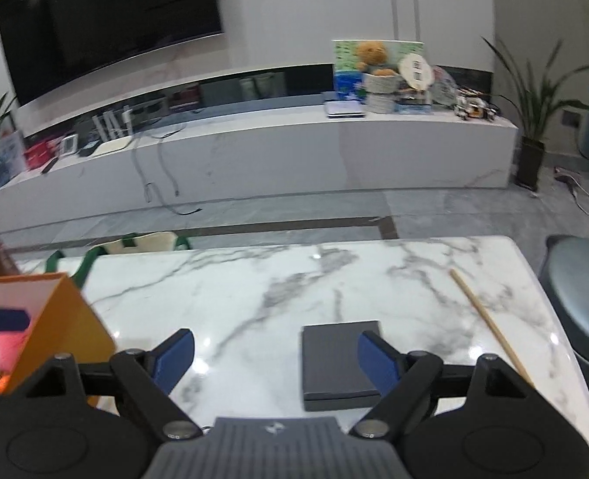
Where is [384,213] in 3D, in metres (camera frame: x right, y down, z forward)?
(0.341, -0.098, 1.204)

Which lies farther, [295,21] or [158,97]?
[158,97]

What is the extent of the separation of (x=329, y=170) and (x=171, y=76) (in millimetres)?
844

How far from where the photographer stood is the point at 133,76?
1277 millimetres

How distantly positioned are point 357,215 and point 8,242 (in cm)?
196.8

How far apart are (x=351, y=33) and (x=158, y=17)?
0.806m

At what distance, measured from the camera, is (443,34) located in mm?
1128

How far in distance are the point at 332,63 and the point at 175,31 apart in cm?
67.7

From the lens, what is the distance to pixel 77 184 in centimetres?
133.3

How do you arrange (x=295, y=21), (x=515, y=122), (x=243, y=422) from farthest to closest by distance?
(x=515, y=122) > (x=295, y=21) > (x=243, y=422)

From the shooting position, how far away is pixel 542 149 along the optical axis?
45.09 inches

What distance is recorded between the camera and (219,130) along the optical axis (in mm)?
1234

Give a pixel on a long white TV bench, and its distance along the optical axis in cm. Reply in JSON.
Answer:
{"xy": [283, 160], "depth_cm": 128.1}

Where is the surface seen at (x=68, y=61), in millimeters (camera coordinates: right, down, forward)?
(-1044, -865, 1098)

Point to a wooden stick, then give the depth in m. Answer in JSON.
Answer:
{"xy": [490, 324], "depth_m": 0.300}

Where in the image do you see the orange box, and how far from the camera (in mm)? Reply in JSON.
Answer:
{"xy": [58, 313], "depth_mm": 237}

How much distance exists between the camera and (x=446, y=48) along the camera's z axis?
1.170 metres

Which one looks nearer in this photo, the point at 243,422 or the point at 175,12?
the point at 243,422

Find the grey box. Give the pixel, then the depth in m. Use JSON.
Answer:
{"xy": [333, 361], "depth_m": 0.260}

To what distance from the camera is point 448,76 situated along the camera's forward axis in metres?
1.228

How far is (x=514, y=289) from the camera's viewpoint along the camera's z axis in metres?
0.336
